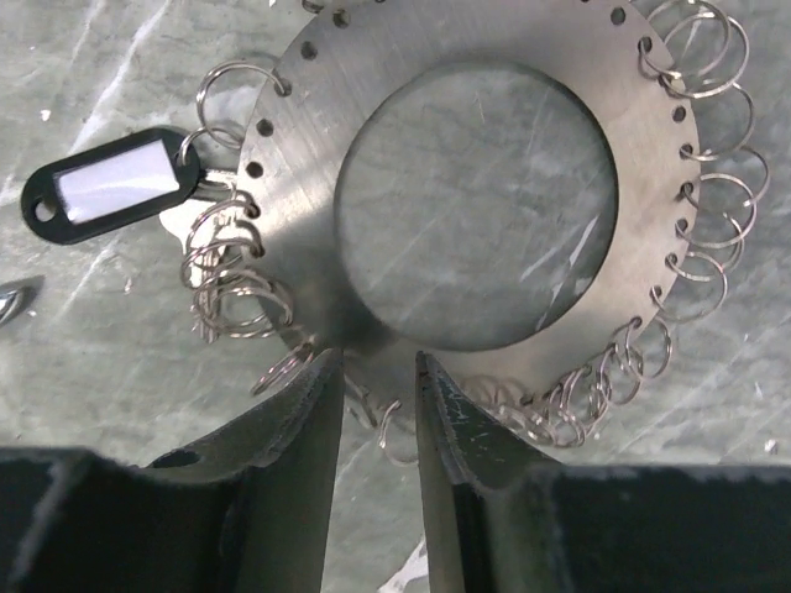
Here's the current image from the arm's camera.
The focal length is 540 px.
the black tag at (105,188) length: 4.9 centimeters.
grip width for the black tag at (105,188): 2.1 centimeters.
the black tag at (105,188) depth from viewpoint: 14.3 centimeters.
